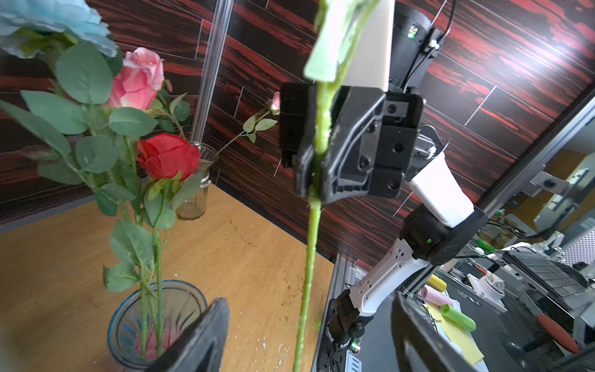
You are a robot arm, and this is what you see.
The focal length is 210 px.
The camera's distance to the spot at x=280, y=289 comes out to 61 cm.
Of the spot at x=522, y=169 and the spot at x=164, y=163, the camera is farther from the spot at x=522, y=169.
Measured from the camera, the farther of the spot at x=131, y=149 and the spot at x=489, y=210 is the spot at x=489, y=210.
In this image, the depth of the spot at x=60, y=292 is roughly 39 cm.
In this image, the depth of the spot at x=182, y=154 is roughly 27 cm.
